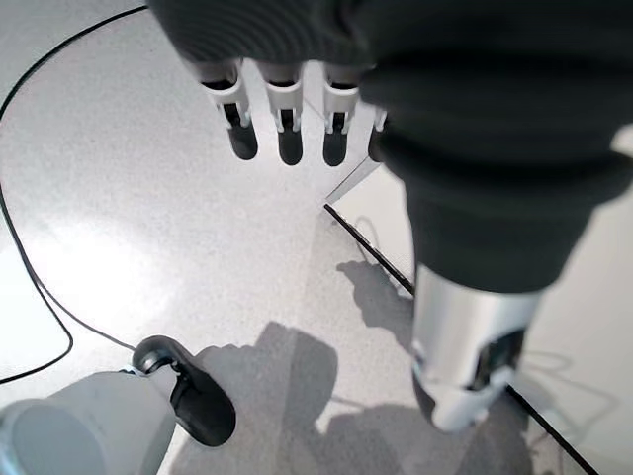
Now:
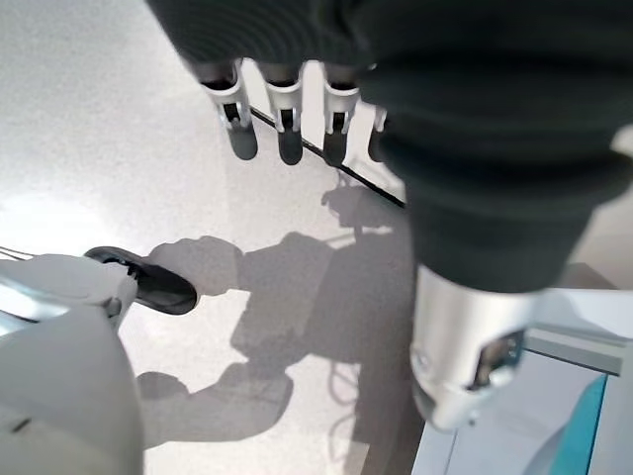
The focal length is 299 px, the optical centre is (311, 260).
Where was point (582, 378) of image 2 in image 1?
out of view
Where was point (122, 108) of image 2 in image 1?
[243, 208]
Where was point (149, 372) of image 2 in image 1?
out of view
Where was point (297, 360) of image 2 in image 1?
out of view
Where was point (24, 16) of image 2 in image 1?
[192, 118]
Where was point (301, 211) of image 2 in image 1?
[386, 351]
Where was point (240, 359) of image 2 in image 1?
out of view
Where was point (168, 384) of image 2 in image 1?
out of view
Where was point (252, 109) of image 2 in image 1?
[364, 236]
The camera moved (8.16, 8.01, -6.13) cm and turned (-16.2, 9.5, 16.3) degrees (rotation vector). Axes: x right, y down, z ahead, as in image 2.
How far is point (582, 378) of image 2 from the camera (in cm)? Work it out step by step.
In image 1: out of view, so can't triangulate
Depth ≈ 42.3 cm
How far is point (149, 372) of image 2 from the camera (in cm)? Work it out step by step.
In image 1: out of view, so can't triangulate
Depth ≈ 52.6 cm
